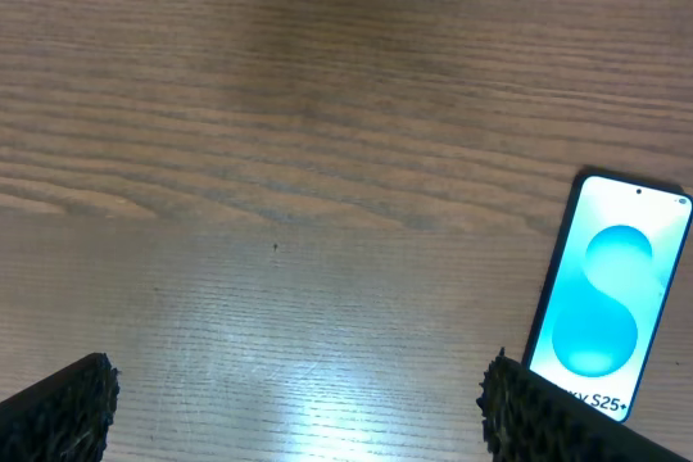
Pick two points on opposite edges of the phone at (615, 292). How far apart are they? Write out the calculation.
True span ≈ 7.7 cm
Endpoints: (548, 271), (663, 308)
Span in the image = √((663 − 548)² + (308 − 271)²) = 121 px
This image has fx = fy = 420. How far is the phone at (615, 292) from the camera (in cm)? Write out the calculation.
Depth = focal length × true span ÷ span in the image = 420 × 7.7 ÷ 121 = 26.7 cm
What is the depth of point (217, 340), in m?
0.279
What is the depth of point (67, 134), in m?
0.265
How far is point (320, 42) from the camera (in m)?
0.261
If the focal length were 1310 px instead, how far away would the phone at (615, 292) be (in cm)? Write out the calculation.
Depth = focal length × true span ÷ span in the image = 1310 × 7.7 ÷ 121 = 83.4 cm
